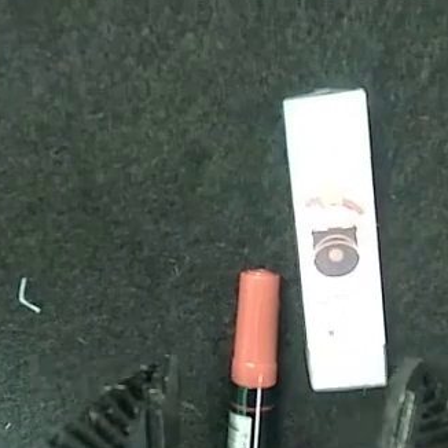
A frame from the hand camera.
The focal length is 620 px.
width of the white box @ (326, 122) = 1.9 cm
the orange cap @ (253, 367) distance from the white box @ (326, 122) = 6.0 cm
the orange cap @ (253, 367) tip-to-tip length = 2.8 cm
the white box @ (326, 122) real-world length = 7.2 cm
